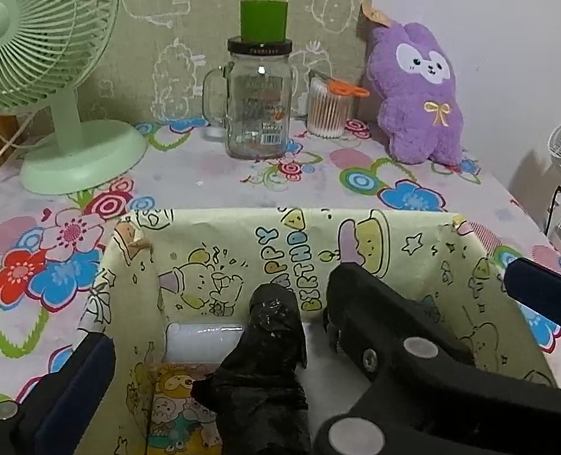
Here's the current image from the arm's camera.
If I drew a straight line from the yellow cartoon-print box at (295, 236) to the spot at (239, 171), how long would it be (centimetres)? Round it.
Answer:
23 cm.
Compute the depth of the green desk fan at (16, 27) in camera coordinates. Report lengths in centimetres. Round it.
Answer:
20 cm.
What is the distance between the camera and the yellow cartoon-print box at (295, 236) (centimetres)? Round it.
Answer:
19 cm.
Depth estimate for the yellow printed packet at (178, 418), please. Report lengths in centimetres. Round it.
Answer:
15 cm.
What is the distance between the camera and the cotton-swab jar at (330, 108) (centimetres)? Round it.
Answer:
46 cm.
